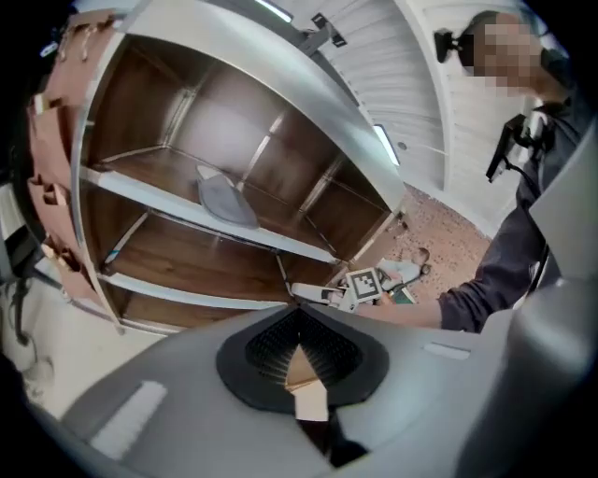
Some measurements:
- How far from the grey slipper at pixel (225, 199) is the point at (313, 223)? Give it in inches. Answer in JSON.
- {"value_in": 18.3}
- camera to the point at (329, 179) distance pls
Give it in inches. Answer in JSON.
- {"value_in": 26.9}
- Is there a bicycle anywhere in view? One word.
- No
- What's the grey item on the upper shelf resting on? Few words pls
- a brown wood-look shelf
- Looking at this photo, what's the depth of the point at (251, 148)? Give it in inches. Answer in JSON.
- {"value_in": 20.7}
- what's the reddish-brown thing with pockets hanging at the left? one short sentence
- It's a hanging pocket organiser.
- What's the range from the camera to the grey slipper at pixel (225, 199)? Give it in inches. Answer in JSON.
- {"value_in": 11.1}
